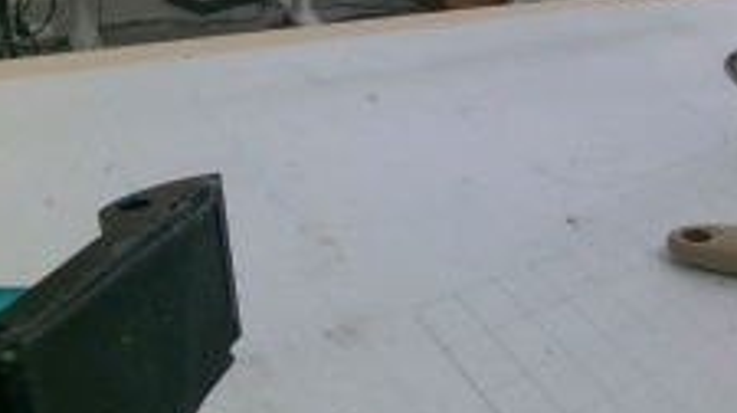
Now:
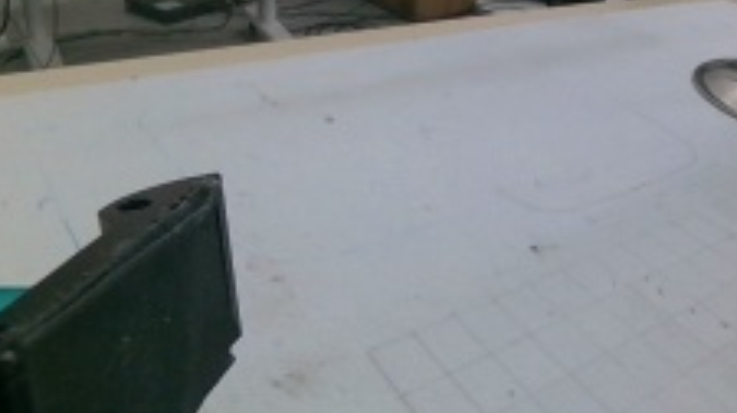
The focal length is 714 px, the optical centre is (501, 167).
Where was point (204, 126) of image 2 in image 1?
[254, 101]
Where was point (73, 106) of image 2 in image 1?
[132, 81]
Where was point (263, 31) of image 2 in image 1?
[297, 21]
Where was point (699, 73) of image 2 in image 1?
[731, 60]
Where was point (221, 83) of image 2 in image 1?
[268, 63]
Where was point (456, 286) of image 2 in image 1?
[495, 253]
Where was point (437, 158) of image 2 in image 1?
[475, 136]
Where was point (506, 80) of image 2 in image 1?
[541, 64]
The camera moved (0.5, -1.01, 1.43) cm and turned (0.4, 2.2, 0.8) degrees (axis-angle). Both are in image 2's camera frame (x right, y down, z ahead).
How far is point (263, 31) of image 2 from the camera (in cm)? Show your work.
Match in image 1: (297, 21)
Lens distortion: small
Corrected for the turn = (297, 21) rotated by (-0.4, -2.2, -0.8) degrees = (265, 28)
Disparity in y = 28 − 31 = -3 px, too small to triangulate
Estimated depth ≈ 204.9 cm
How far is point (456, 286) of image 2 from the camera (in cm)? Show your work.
Match in image 1: (495, 253)
Lens distortion: small
Corrected for the turn = (495, 253) rotated by (-0.4, -2.2, -0.8) degrees = (469, 258)
Disparity in y = 258 − 286 = -28 px
Pixels from centre = 258 − 167 = 91 px
Depth = (focal length × move down − pixels from centre × move ahead) / disparity = (714 × (-1.01) − 91 × 1.43) / (-28) = (-721.14 − 130.13) / (-28) = -851.27 / (-28) = 30.4 cm
